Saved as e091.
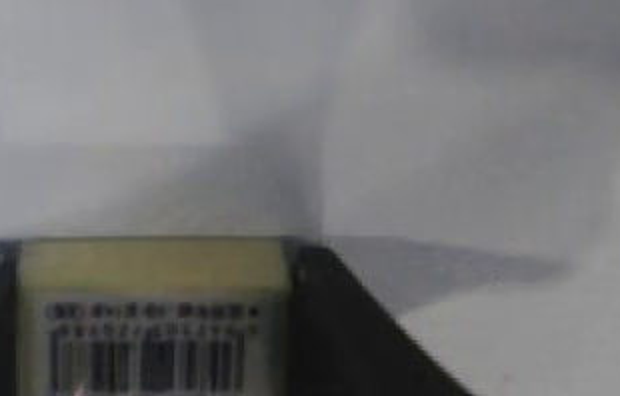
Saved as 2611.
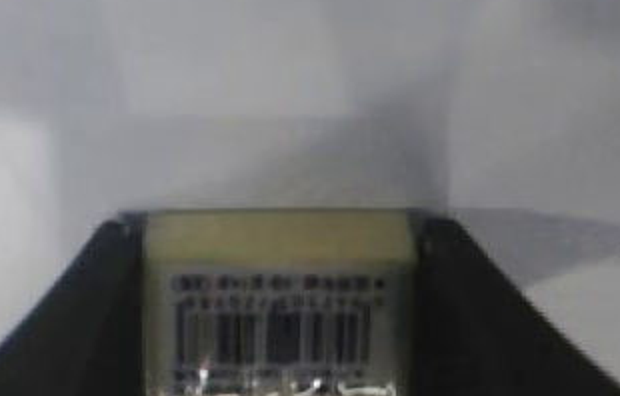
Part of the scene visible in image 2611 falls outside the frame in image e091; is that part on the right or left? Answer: left
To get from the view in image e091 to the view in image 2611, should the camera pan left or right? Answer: left
